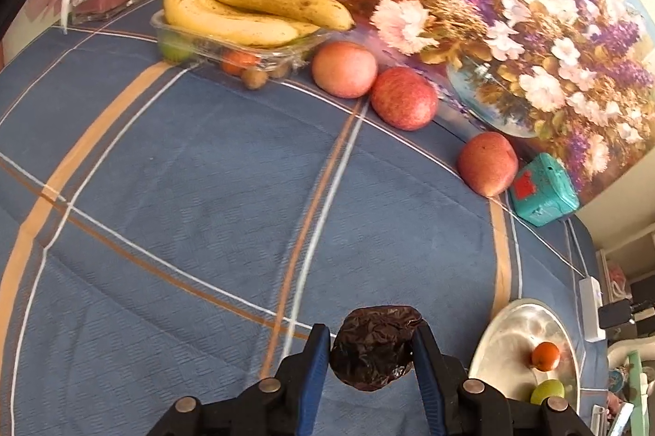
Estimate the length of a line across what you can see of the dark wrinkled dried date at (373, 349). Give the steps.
True size ≈ 3.9 cm
Edges: (363, 391), (384, 305)
Size in the image = √((384 − 363)² + (391 − 305)²) = 89 px
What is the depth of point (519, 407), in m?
0.069
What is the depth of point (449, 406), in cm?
7.1
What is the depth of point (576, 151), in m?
0.342
